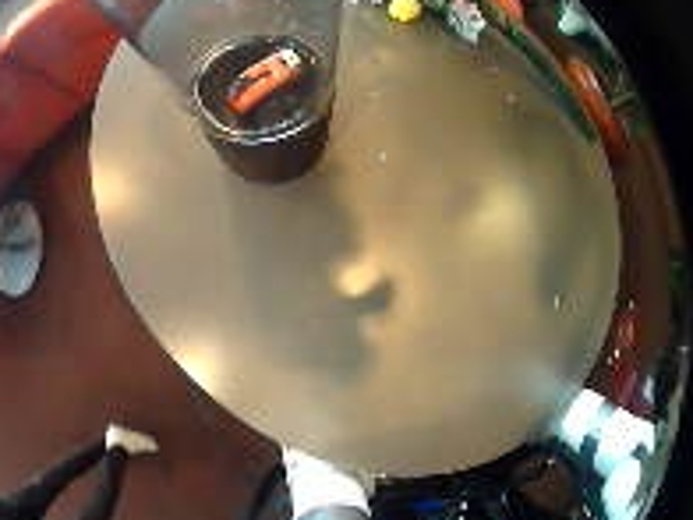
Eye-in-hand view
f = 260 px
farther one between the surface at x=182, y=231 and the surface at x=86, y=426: the surface at x=86, y=426
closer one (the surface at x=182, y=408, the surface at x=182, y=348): the surface at x=182, y=348
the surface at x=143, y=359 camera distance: 35.8 inches
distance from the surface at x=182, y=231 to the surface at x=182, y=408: 44.9 inches
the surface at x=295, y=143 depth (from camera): 7.9 inches
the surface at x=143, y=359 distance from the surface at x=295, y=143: 49.2 inches
